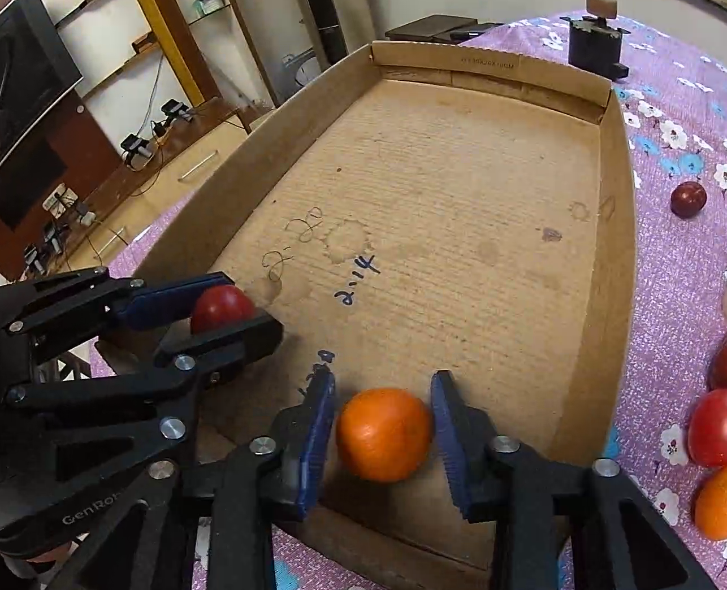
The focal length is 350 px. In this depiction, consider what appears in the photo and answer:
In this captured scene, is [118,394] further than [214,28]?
No

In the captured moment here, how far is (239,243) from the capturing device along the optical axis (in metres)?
0.19

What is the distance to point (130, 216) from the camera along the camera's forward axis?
52.08 inches

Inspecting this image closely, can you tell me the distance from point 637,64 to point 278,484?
1.654 feet

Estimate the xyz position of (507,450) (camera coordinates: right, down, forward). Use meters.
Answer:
(0.034, 0.038, 0.073)

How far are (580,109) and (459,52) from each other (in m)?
0.10

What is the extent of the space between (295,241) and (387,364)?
0.278ft

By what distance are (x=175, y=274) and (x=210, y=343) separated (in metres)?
0.08

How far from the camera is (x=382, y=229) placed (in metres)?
0.17

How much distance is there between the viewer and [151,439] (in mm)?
73

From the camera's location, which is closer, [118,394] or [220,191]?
[118,394]

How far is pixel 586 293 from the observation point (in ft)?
0.45

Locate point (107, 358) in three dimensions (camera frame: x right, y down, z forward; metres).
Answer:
(-0.114, 0.029, 0.123)

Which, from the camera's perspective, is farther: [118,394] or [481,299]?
[481,299]

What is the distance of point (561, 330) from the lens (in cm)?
13.1

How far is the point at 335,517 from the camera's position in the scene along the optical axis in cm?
10.4

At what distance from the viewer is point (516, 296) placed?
0.466ft

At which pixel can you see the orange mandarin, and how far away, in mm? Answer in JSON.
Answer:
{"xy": [385, 433], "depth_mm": 99}
